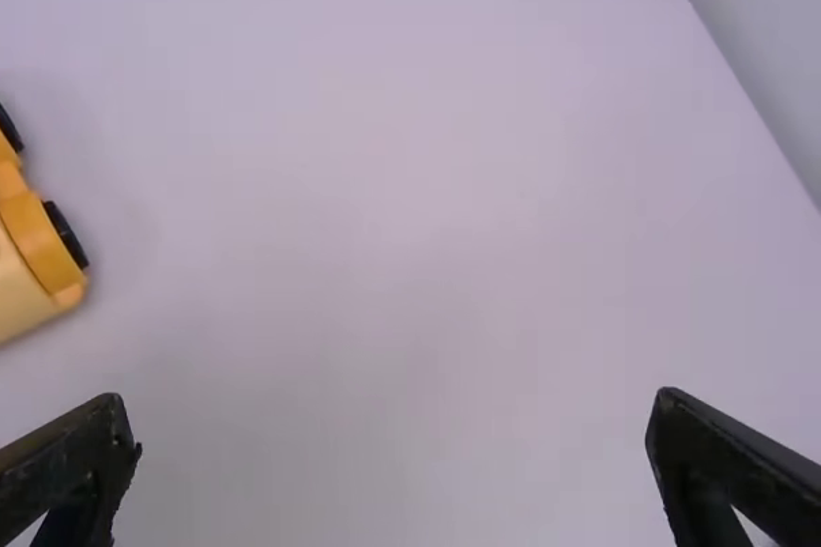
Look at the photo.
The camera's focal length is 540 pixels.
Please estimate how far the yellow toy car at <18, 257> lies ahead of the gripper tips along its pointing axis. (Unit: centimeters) Around 7.0 cm forward.
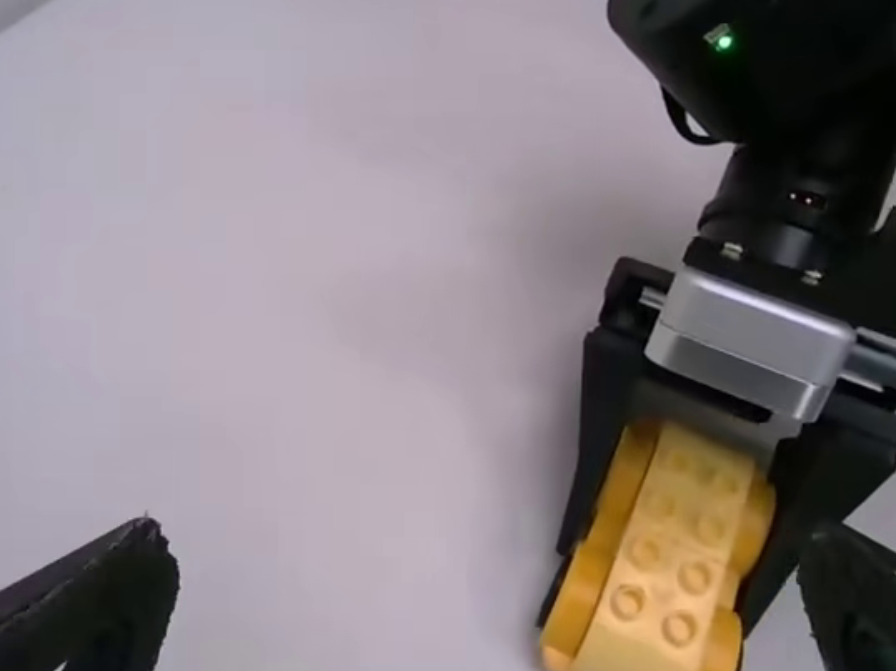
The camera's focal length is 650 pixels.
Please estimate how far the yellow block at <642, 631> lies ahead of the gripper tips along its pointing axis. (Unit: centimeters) Around 6.4 cm forward.
